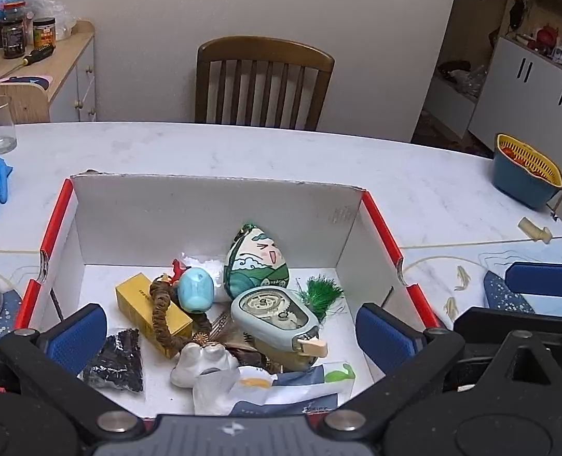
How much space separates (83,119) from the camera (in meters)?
0.909

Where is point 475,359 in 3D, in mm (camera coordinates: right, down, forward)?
(50, 33, 86)

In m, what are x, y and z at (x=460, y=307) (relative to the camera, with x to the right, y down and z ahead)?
(0.218, 0.096, 0.427)

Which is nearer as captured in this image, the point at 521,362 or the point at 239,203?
the point at 521,362

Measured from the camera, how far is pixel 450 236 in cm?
53.7

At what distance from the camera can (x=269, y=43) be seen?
1.114 m

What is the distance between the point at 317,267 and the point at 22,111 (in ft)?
1.819

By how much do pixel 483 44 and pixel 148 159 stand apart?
3.043 m

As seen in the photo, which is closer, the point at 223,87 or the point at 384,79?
the point at 223,87

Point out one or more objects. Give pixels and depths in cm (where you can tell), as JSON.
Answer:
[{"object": "white figurine", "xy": [203, 364], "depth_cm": 26.8}, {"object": "green zongzi plush", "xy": [256, 255], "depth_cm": 34.0}, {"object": "light blue toy", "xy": [196, 290], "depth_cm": 30.9}, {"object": "pale green oval gadget", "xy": [274, 310], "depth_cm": 28.7}, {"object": "wooden chair", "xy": [265, 82], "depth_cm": 122.7}, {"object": "brown bead string", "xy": [161, 310]}]

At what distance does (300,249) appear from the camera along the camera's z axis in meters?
0.405

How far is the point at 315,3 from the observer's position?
3.679 ft

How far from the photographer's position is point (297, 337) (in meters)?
0.252

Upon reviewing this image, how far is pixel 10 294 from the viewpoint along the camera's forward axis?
0.308 m

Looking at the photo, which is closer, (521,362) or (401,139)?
(521,362)

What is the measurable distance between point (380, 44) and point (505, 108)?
1530mm

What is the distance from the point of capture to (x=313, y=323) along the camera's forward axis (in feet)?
0.861

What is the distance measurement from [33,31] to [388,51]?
1.175m
